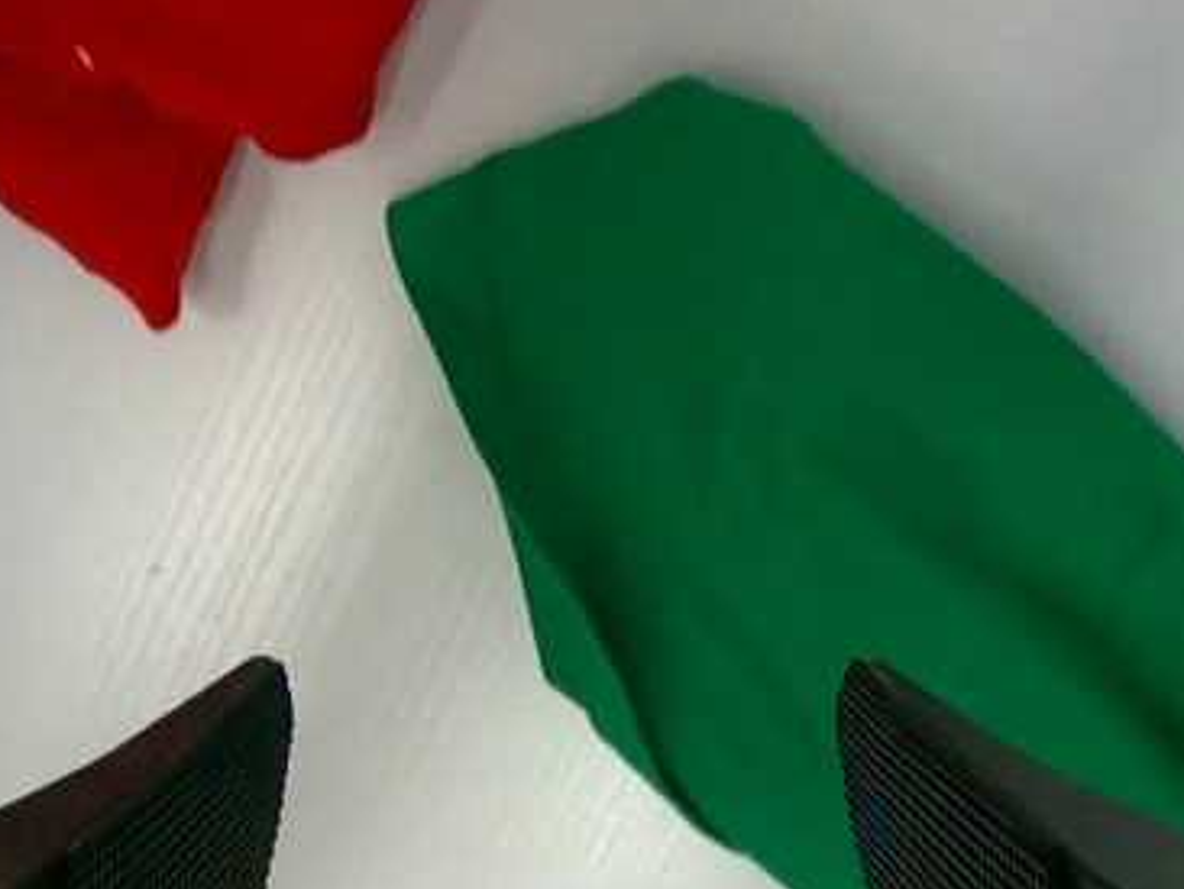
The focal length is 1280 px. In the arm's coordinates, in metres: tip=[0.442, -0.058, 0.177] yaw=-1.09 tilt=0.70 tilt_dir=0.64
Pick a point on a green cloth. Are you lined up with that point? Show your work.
Green cloth: at (790, 447)
Where the gripper would land if it went straight down: (655, 498)
Gap right in the image ~ 0.031 m
Gap up in the image ~ 0.013 m
Image right, in the arm's axes = (cos(yaw), sin(yaw)) = (cos(-1.09), sin(-1.09)) = (0.462, -0.887)
Image up, in the arm's axes = (-sin(yaw), cos(yaw)) = (0.887, 0.462)
Move = gap right * image right + gap up * image up = 0.031 * (0.462, -0.887) + 0.013 * (0.887, 0.462) = (0.026, -0.021) m
New position = tip + move = (0.442, -0.058) + (0.026, -0.021) = (0.468, -0.079) m
Length of the move = sqrt(0.026**2 + (-0.021)**2) = 0.033 m
Lined up (within 0.02 m)? 0.033 >= 0.02, so no
